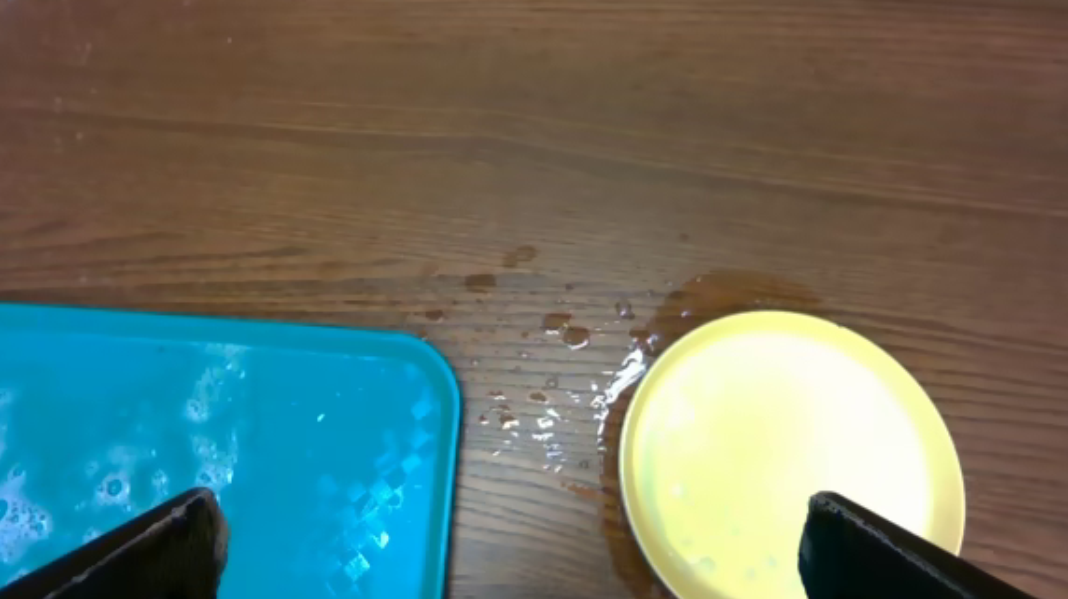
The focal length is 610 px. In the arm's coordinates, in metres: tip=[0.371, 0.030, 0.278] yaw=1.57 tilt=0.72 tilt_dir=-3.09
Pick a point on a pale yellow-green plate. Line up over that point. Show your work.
Pale yellow-green plate: at (788, 465)
Where the gripper would land: (532, 494)
Gap right in the image ≈ 0.153 m
Gap up in the image ≈ 0.016 m
Image right, in the arm's axes = (cos(yaw), sin(yaw)) = (cos(1.57), sin(1.57)) = (0.001, 1.000)
Image up, in the arm's axes = (-sin(yaw), cos(yaw)) = (-1.000, 0.001)
Move = gap right × image right + gap up × image up = 0.153 × (0.001, 1.000) + 0.016 × (-1.000, 0.001) = (-0.016, 0.153) m
New position = tip + move = (0.371, 0.030) + (-0.016, 0.153) = (0.355, 0.183) m
Length of the move = √((-0.016)² + 0.153²) = 0.154 m
Lined up to begin with (within 0.02 m)? 0.154 ≥ 0.02, so no
